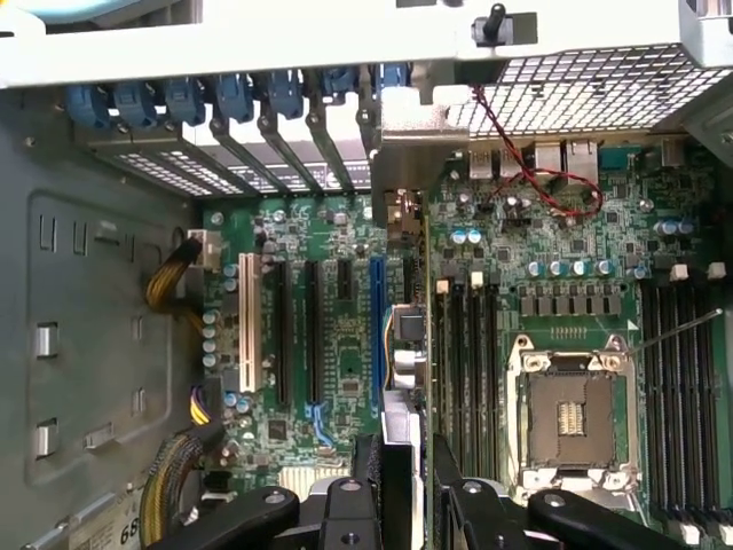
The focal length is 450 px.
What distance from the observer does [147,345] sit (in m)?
0.246

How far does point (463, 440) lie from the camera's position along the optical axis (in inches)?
10.79

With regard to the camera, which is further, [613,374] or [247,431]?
[247,431]

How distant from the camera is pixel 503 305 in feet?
0.917

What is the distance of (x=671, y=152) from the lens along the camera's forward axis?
0.250 m

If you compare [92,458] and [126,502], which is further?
[126,502]

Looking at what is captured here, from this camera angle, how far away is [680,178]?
273 millimetres

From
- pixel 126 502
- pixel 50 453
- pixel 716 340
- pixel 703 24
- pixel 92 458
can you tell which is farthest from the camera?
pixel 716 340

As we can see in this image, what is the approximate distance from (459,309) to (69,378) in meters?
0.204

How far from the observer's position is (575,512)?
0.284 feet

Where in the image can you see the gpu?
(407, 355)

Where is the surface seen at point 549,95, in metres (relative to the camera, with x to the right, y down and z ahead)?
(0.080, -0.080, 0.194)

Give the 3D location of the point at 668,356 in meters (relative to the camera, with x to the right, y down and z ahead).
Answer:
(0.179, 0.045, 0.263)

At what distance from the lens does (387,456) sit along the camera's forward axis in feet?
0.394

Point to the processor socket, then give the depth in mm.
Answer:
[568, 418], 272 mm

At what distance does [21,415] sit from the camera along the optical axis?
0.164 meters

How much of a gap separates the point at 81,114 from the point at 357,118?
0.110 meters

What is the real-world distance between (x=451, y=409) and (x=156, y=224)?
0.679 feet

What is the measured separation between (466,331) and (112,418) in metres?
0.197
